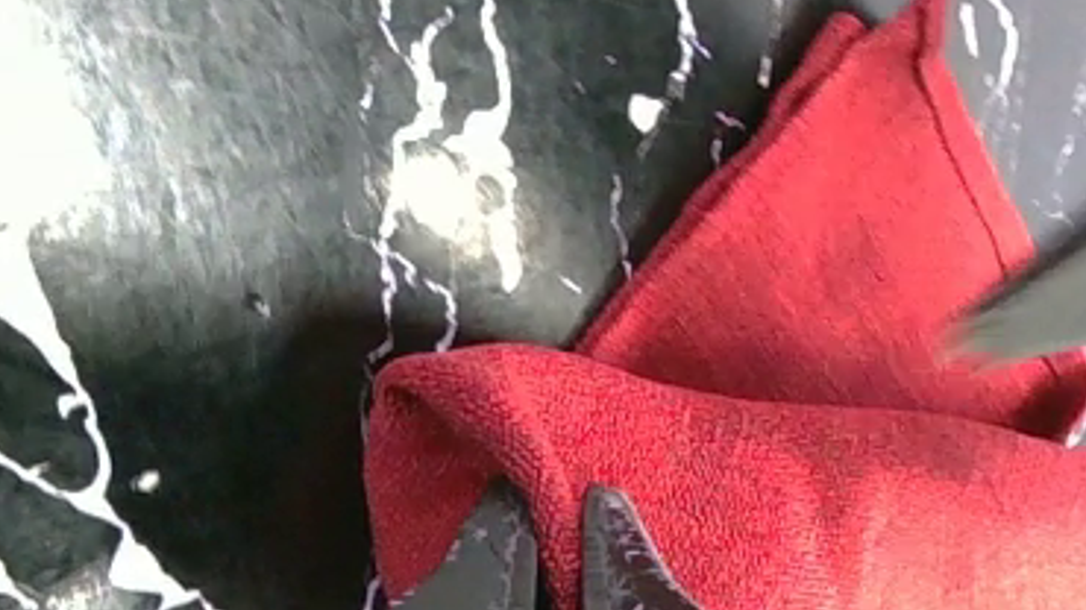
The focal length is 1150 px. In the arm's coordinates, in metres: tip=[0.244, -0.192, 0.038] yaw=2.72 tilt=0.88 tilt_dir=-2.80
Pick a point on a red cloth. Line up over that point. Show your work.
Red cloth: at (870, 500)
Going straight down, the gripper lands at: (570, 510)
Gap right in the picture ≈ 0.062 m
Gap up in the picture ≈ -0.015 m
Picture right, in the arm's axes = (cos(yaw), sin(yaw)) = (cos(2.72), sin(2.72)) = (-0.912, 0.409)
Picture up, in the arm's axes = (-sin(yaw), cos(yaw)) = (-0.409, -0.912)
Move = gap right · picture right + gap up · picture up = 0.062 · (-0.912, 0.409) + (-0.015) · (-0.409, -0.912) = (-0.050, 0.039) m
Goal = tip + move = (0.244, -0.192) + (-0.050, 0.039) = (0.194, -0.153) m
Length of the move = √((-0.050)² + 0.039²) = 0.063 m
Lined up before moving (within 0.02 m)? 0.063 ≥ 0.02, so no
